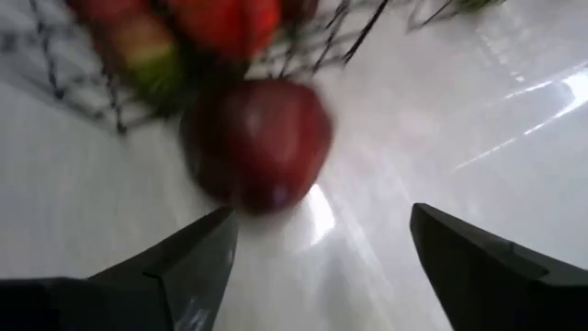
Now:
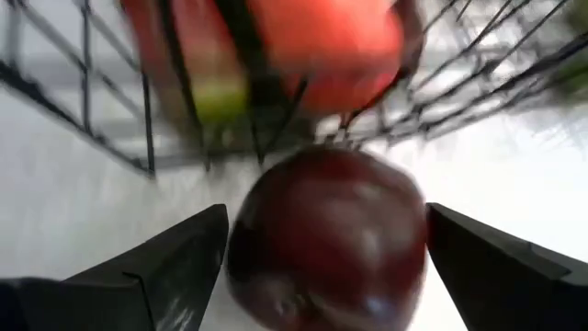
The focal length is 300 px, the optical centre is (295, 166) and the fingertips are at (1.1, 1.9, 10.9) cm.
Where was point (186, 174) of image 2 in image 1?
[151, 130]
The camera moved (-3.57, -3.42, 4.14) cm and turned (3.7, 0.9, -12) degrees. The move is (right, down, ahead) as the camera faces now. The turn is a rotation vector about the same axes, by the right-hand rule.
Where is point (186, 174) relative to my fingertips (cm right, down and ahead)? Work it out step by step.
In image 1: (151, 130)
Lens distortion: small
With the camera's turn undone = (151, 130) rotated by (-3.7, -0.9, 12) degrees = (155, 120)
Shift in y = 120 − 174 = -54 px
Pixels from centre = 120 − 166 = -46 px
Depth = (focal length × move down − pixels from centre × move ahead) / shift = (300 × (-3.42) − (-46) × 4.14) / (-54) = (-1026 − (-190.44)) / (-54) = -835.56 / (-54) = 15.5 cm
Right of the camera = (x − centre x) × depth / focal length = (186 − 295) × 15.5 / 300 = -5.6 cm
Down from the camera = (y − centre y) × depth / focal length = (174 − 166) × 15.5 / 300 = 0.4 cm
Offset = (right, down, depth) − fingertips = (-5.6, 0.4, 15.5) − (1.1, 1.9, 10.9) = (-6.7, -1.5, 4.6) cm
Between the fingers? no
